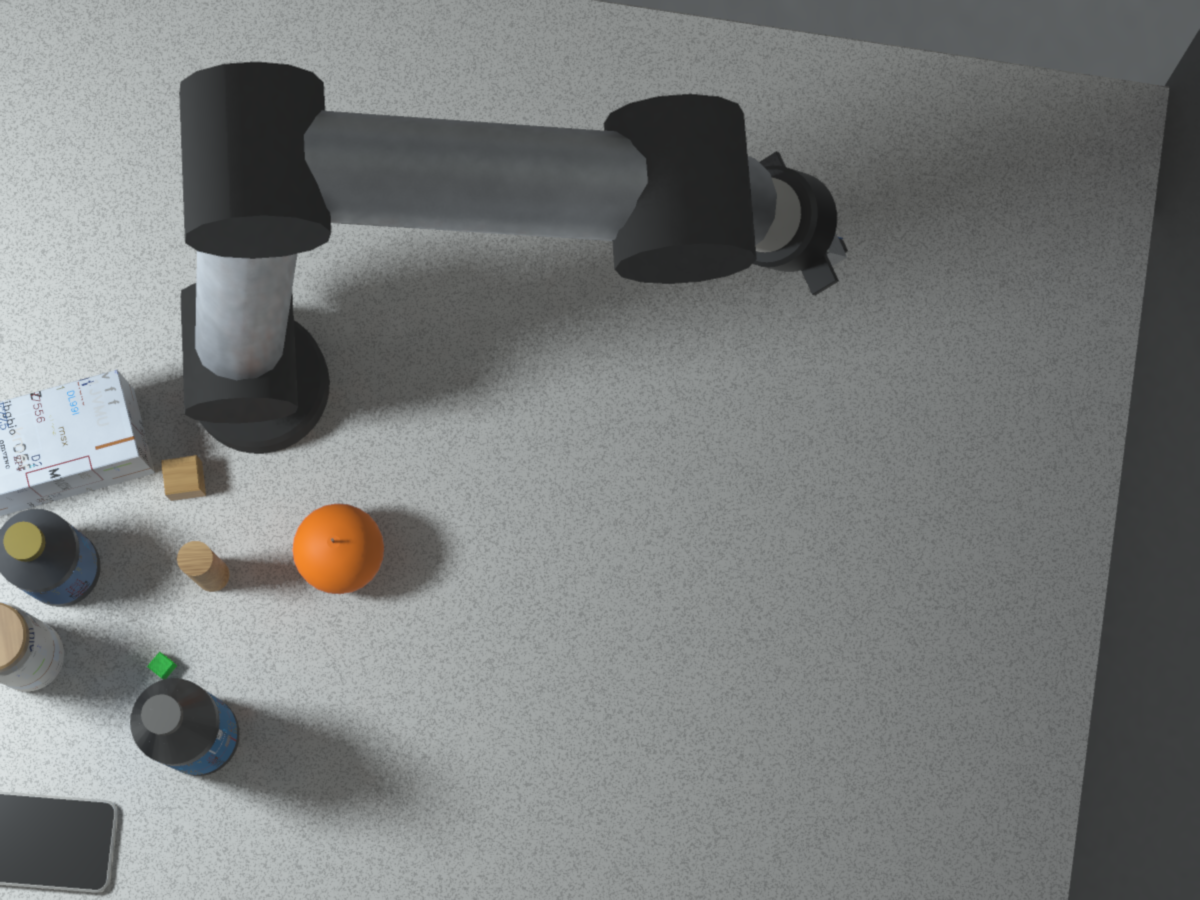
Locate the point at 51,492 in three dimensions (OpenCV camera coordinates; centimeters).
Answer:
(-45.8, 3.5, 207.9)

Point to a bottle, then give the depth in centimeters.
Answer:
(48, 558), 198.3 centimeters

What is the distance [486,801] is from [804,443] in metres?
0.403

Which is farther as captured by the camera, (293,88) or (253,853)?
(253,853)

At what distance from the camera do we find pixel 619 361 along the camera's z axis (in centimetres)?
213.1

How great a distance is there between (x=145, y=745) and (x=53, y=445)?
0.275m

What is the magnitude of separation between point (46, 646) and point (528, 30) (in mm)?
677

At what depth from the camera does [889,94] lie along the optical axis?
2177 millimetres

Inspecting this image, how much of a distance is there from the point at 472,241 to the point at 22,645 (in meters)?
0.518

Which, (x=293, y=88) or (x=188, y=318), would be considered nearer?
(x=293, y=88)

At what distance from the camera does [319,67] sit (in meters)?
2.187

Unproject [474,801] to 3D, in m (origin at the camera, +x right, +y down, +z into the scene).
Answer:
(-0.104, 0.290, 2.056)

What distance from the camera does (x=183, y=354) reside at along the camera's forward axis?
199.0 centimetres

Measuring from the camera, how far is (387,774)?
2061mm

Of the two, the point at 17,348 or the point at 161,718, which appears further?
the point at 17,348

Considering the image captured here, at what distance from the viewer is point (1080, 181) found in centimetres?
216.0

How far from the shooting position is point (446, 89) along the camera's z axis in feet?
7.159

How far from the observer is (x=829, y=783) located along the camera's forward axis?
2057 mm
